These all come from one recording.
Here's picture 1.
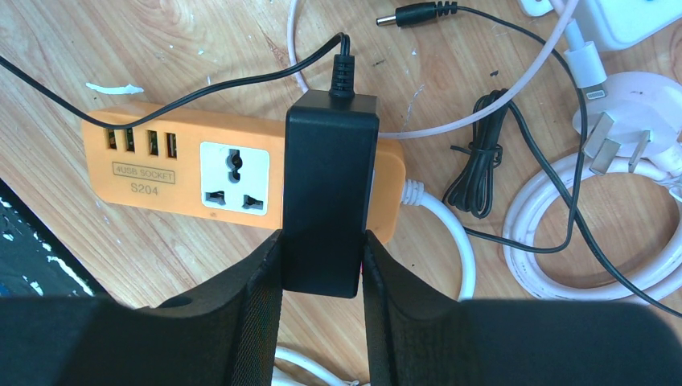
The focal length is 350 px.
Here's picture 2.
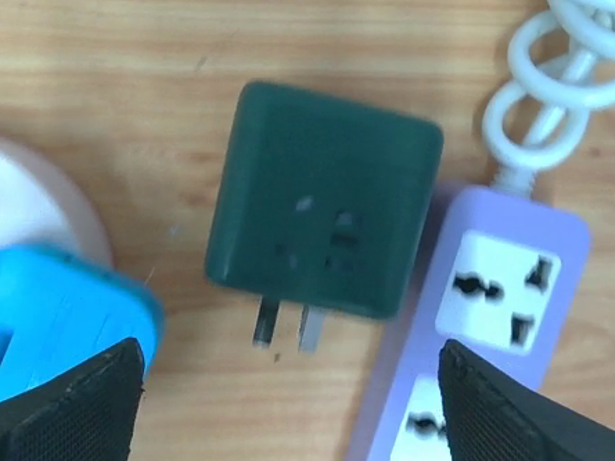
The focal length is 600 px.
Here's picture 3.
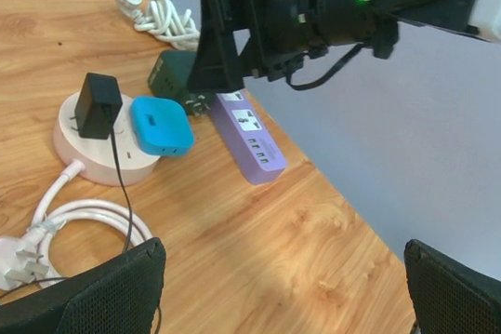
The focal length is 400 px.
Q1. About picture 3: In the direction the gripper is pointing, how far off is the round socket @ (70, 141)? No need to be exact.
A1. 0.18 m.

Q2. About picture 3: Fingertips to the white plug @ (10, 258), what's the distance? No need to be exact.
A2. 0.23 m.

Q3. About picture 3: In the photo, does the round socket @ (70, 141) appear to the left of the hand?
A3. Yes.

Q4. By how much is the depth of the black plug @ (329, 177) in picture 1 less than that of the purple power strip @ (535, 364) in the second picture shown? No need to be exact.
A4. 0.08 m.

